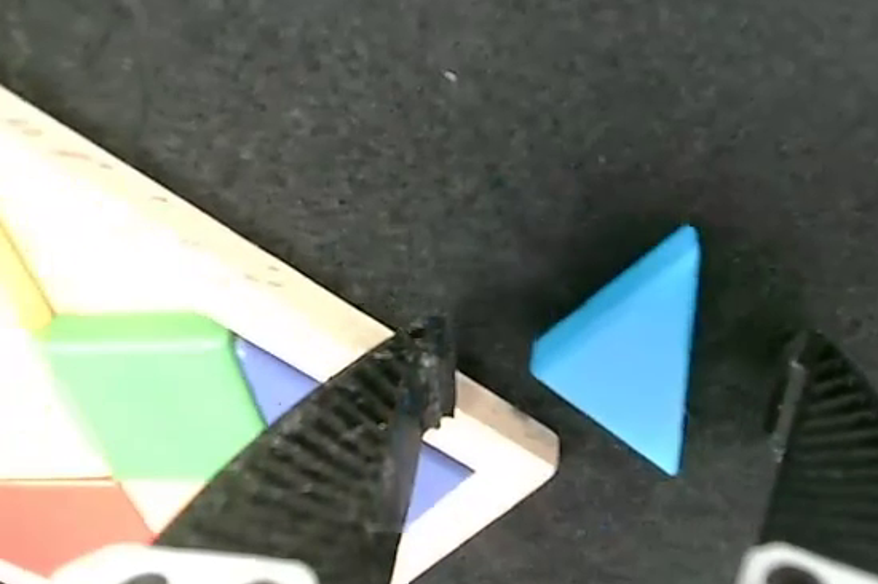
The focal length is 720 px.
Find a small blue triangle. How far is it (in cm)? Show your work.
Position in the image: (612, 359)
Edges: (539, 337), (689, 351)
Size in the image = sqrt((689 - 539)**2 + (351 - 337)**2) = 151 px
Actual size ~ 2.5 cm
Depth = focal length * actual size / size in the image = 720 * 2.5 / 151 = 11.9 cm
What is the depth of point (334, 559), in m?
0.083
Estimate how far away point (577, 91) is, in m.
0.102
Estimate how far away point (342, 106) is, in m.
0.106
